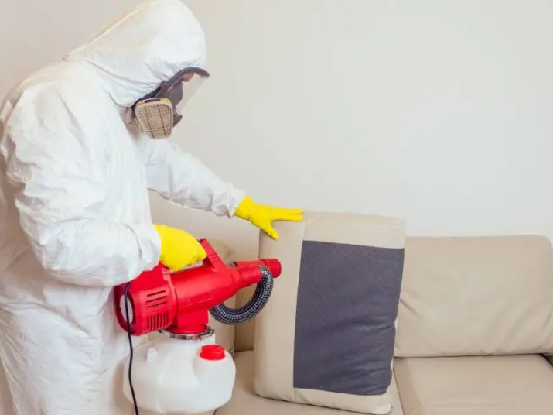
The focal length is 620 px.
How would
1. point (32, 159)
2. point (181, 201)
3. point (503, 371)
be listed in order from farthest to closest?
point (503, 371) > point (181, 201) > point (32, 159)

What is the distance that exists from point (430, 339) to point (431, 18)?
3.55 feet

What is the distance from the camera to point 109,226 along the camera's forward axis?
1.16 metres

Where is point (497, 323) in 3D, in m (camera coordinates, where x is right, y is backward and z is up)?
(0.73, -2.05, -0.38)

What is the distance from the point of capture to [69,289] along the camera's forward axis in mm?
1240

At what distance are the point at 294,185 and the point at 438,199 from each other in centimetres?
53

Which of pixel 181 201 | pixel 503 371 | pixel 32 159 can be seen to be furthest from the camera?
pixel 503 371

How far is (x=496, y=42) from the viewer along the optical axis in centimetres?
212

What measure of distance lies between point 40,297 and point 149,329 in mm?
224

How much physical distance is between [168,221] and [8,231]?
1024mm

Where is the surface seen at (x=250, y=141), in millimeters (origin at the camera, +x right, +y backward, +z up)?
(-90, -2220, 235)

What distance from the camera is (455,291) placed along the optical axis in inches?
80.4

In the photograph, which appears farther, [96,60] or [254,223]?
[254,223]

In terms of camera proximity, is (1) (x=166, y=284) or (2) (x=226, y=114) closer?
(1) (x=166, y=284)

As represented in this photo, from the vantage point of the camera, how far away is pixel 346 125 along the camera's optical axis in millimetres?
2195

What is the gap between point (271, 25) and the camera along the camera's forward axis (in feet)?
7.00

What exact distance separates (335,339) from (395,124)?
2.70 ft

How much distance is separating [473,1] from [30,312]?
66.6 inches

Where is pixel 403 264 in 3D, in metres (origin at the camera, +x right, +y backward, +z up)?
(0.38, -1.87, -0.17)

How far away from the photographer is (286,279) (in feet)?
5.93

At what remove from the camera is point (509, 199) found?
2237 millimetres

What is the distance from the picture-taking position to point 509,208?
2247mm
